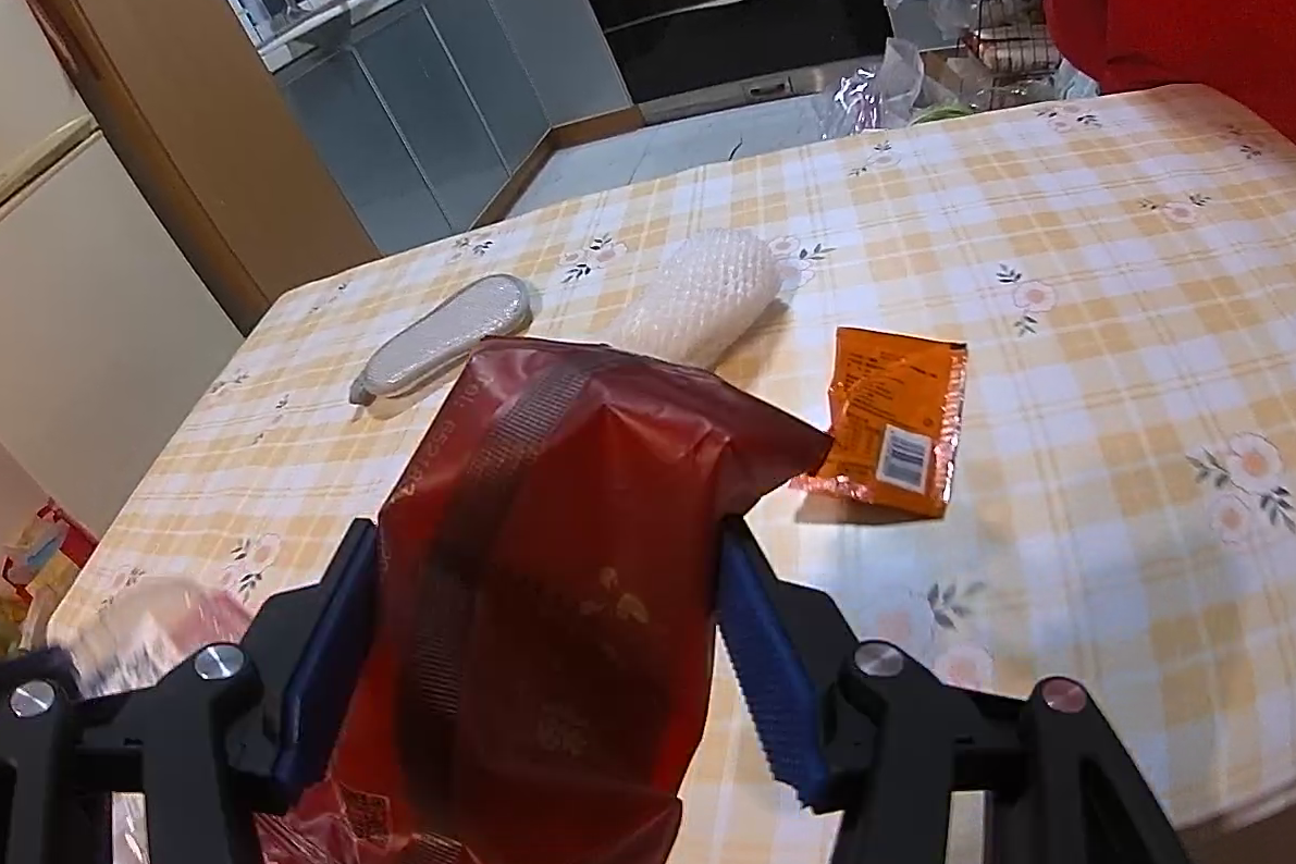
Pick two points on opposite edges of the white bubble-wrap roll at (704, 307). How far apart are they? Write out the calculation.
True size: about 6.4 cm
Edge pixels: (660, 270), (739, 337)
Size in the image = sqrt((739 - 660)^2 + (337 - 270)^2) = 104 px
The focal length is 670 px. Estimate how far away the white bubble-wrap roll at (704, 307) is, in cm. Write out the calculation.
Distance = focal length * true size / size in the image = 670 * 6.4 / 104 = 41.2 cm
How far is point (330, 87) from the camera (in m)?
1.420
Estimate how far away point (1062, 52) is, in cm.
65.7
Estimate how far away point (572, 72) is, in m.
2.123
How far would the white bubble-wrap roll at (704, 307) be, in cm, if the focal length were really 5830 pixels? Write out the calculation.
Distance = focal length * true size / size in the image = 5830 * 6.4 / 104 = 358.8 cm
